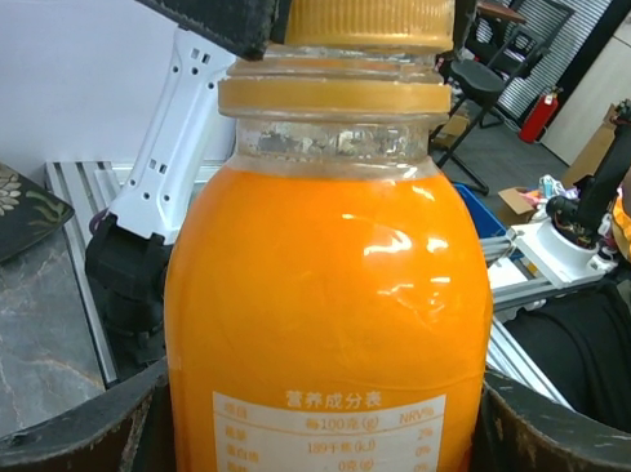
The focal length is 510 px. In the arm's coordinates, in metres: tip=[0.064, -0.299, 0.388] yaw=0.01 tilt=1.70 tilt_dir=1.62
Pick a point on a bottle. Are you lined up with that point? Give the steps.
Bottle: pixel (329, 297)
Where the gripper would land if it went straight down: below the image
Gap right in the image ≈ -0.016 m
Gap up in the image ≈ -0.044 m (as if seen from straight overhead; perspective puts the point's pixel above the landing spot)
Image right, in the arm's axes = (cos(yaw), sin(yaw)) = (cos(0.01), sin(0.01)) = (1.000, 0.010)
Image up, in the arm's axes = (-sin(yaw), cos(yaw)) = (-0.010, 1.000)
Move = gap right × image right + gap up × image up = -0.016 × (1.000, 0.010) + (-0.044) × (-0.010, 1.000) = (-0.016, -0.044) m
New position = tip + move = (0.064, -0.299) + (-0.016, -0.044) = (0.048, -0.343) m
Length of the move = √((-0.016)² + (-0.044)²) = 0.047 m
Lined up (within 0.02 m)? 0.047 ≥ 0.02, so no
